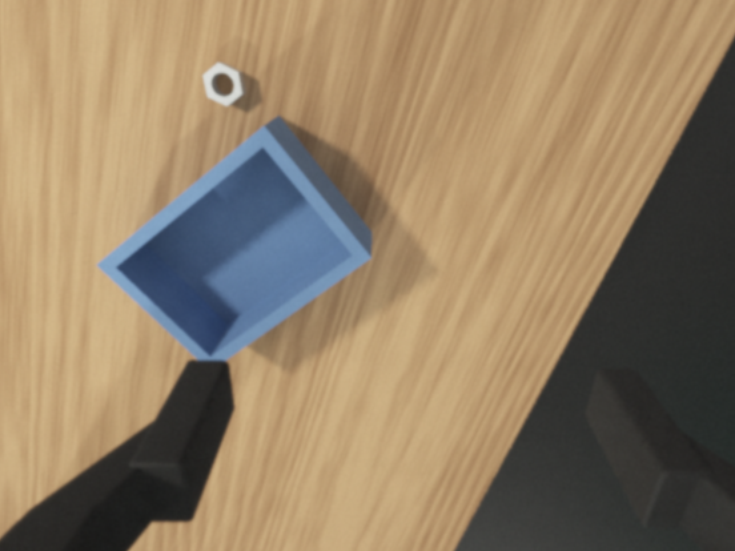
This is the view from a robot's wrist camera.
Please compute the straight-line distance between the nut near (213, 88) and the spot at pixel (337, 43). In cm, please. About 7.3 cm
From the camera's point of view, is the spot at pixel (241, 44) or the tray near (243, 246) farther away? The tray near (243, 246)
How far is the nut near (213, 88) from me, looking through this camera? In cm, please. About 29.4 cm
distance the tray near (243, 246) and the spot at pixel (241, 44)
In cm, please. About 11.8 cm
